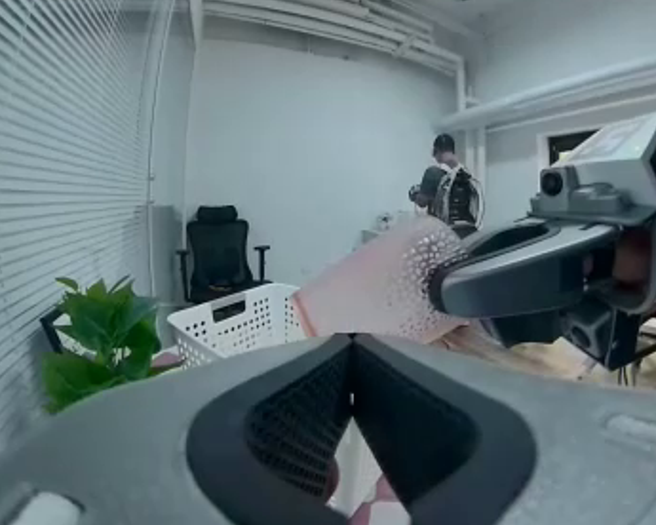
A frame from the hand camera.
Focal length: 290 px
Q1. If I'm looking through this camera, how far away is pixel 272,107 (cm)? A rough figure will do. Spell it out.
A1. Two hundred forty-six centimetres.

Q2. How far is pixel 270,75 located from pixel 272,107 (cm)? A rough figure will do. Spell it out.
A2. Thirty-four centimetres.

Q3. Tell me if pixel 191,238 is farther away than pixel 96,231. (yes/no)
A3. Yes.

Q4. How far is pixel 592,54 from where the picture was taken (cm)? A rough figure will do. Spell it out.
A4. One hundred forty-eight centimetres.

Q5. Does the gap between the lens and pixel 270,75 exceed 130 centimetres? (yes/no)
A5. Yes.

